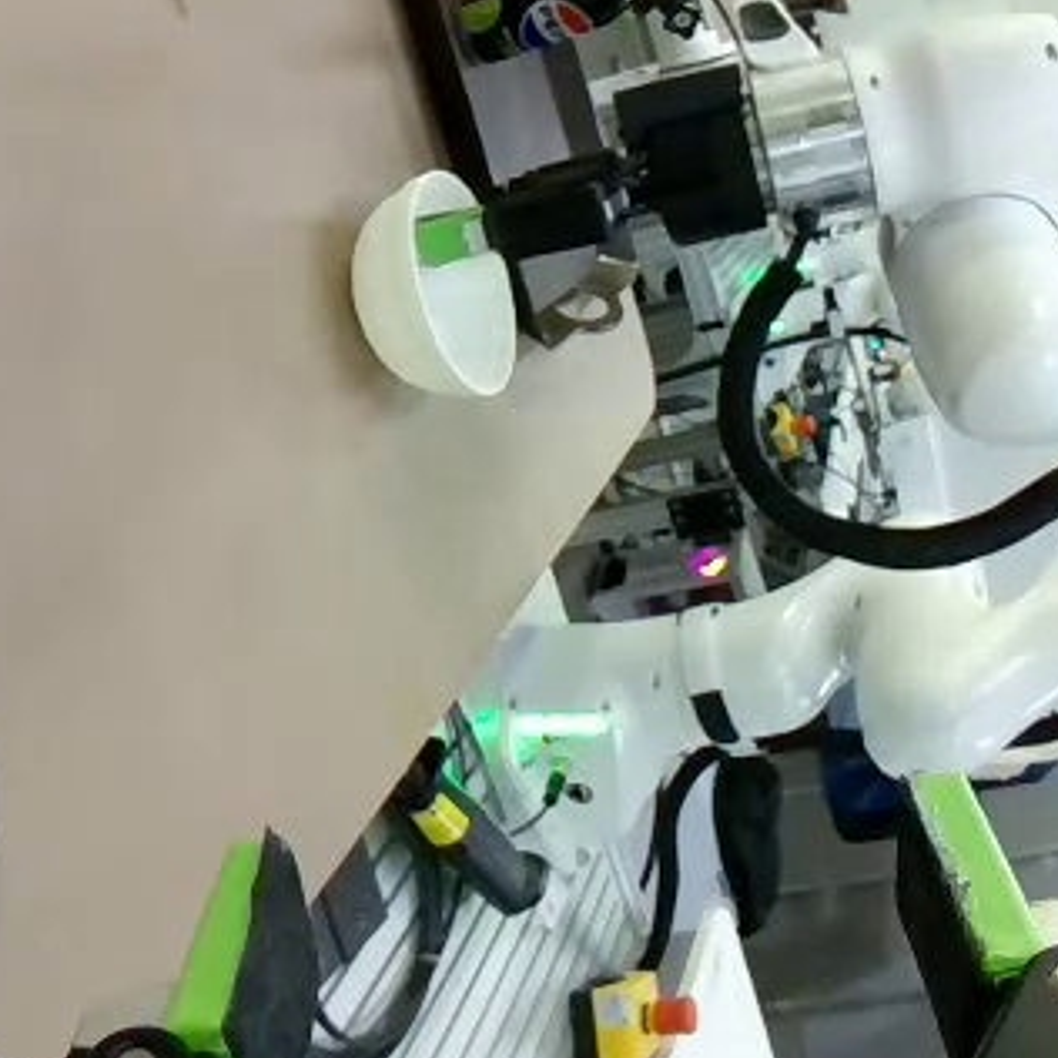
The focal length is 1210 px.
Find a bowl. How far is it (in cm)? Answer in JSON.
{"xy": [443, 326], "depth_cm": 61.7}
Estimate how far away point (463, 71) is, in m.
0.755
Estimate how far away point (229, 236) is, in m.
0.526
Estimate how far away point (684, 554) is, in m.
3.321
